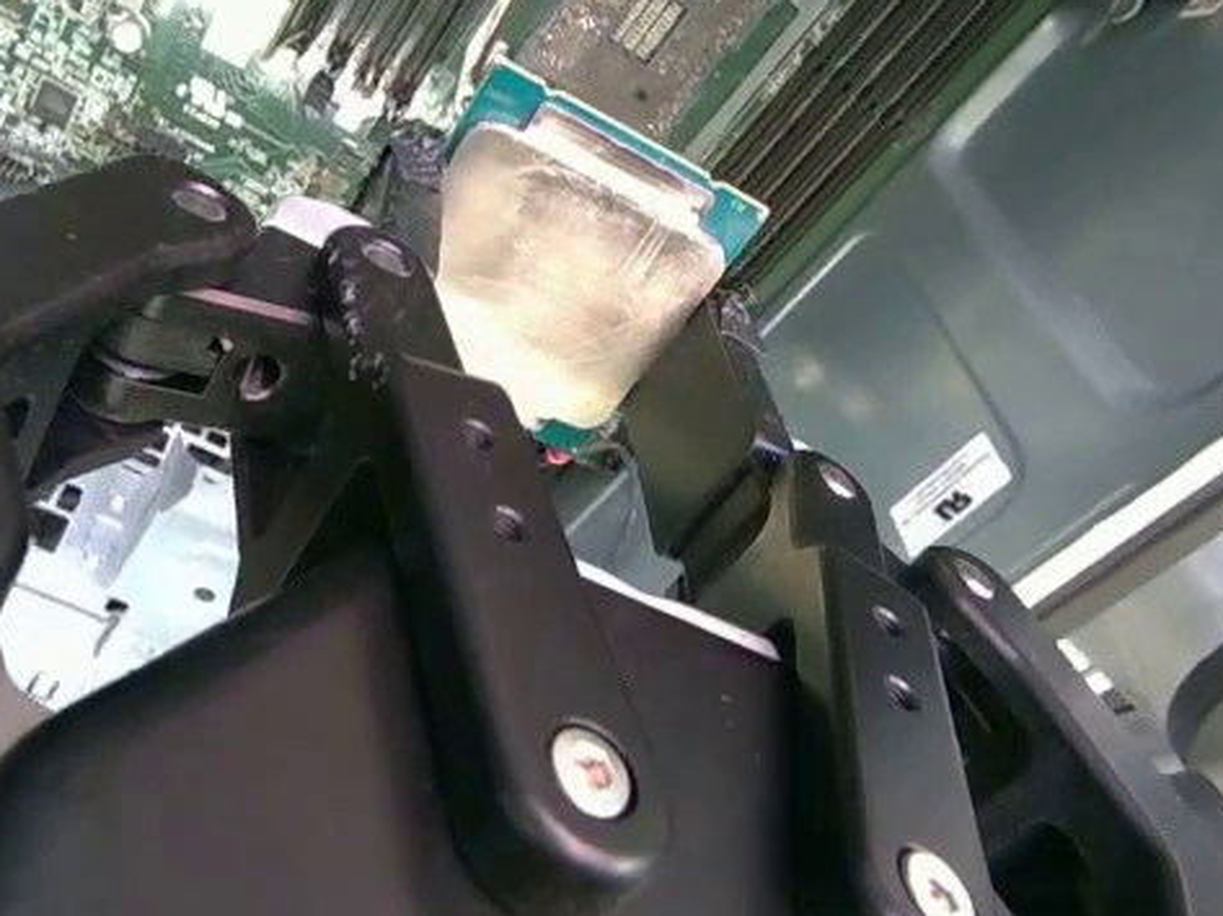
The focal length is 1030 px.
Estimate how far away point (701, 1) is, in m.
0.28
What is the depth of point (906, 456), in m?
0.25
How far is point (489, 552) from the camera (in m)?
0.07
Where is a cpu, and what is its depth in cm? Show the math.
Position in the image: (572, 291)
Opposite edges: (442, 199), (674, 335)
Span in pixels = √((674 − 442)² + (335 − 199)²) = 269 px
Real span ≈ 4.0 cm
Distance = focal length × real span / span in pixels = 1030 × 4.0 / 269 = 15.3 cm
